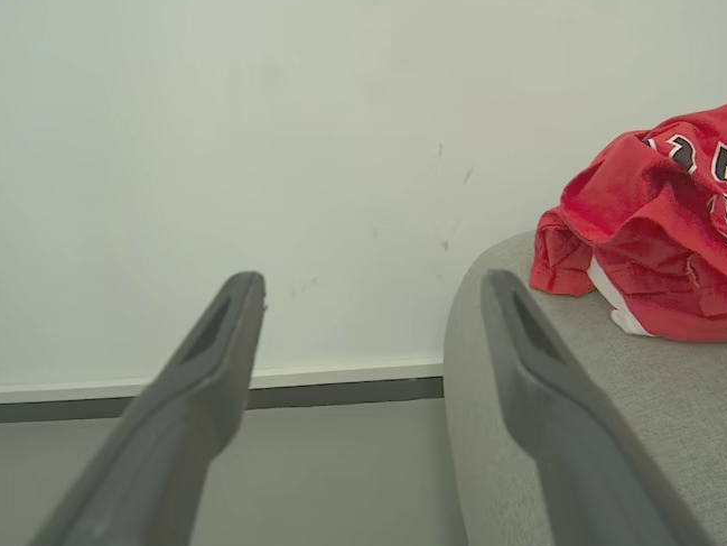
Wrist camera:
Q: So how far away from us is point <658, 306> in this picture?
A: 34.7 centimeters
Q: Can you see whether point <174, 238> or point <604, 287> is farther from the camera?
A: Point <174, 238>
Q: Point <294, 163> vs point <624, 306>: is the first one nearer the camera? True or false?
A: False
Q: How far is point <188, 287> from me, looking through this camera?
A: 76.5 centimeters
Q: distance camera point <239, 240>
A: 73.1 centimeters
